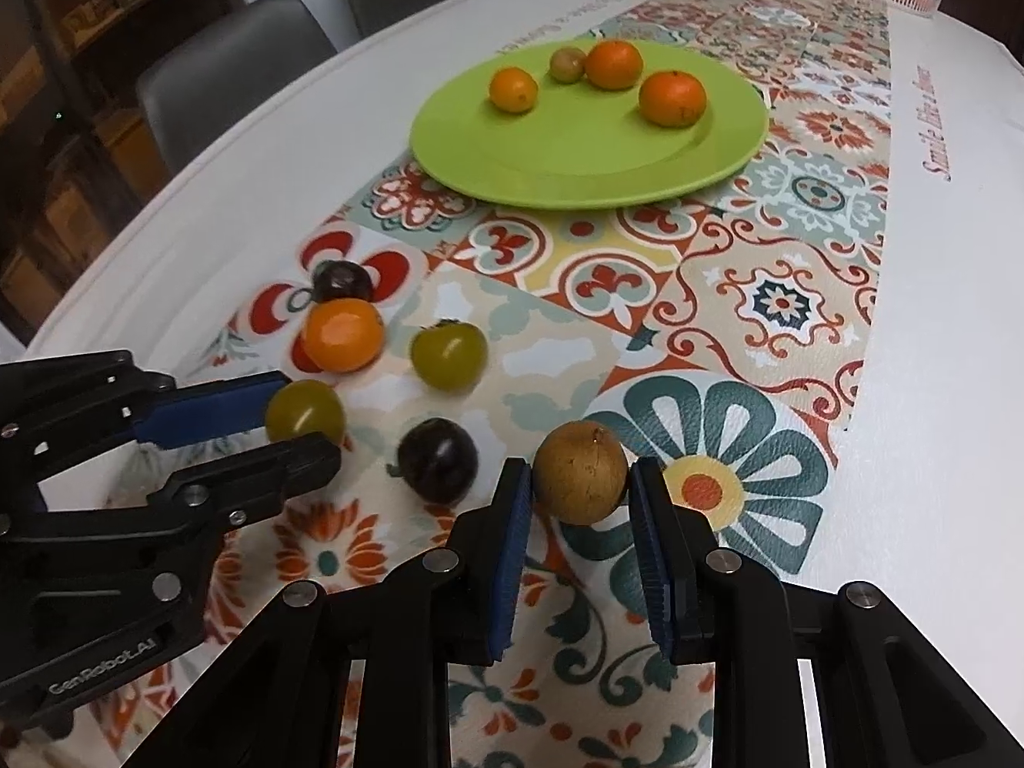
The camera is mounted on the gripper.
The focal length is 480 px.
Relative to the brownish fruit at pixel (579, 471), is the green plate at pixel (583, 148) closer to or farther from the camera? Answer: farther
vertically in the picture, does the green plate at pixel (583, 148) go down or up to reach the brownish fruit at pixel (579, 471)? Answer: down
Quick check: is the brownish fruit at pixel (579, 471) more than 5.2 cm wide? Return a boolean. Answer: false
